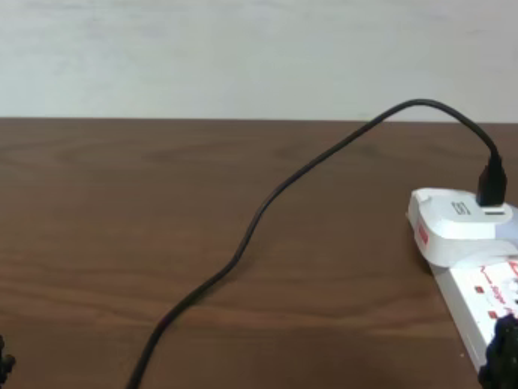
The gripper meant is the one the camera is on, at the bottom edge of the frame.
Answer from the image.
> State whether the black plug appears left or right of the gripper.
right
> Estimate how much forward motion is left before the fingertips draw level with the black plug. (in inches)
around 9.1in
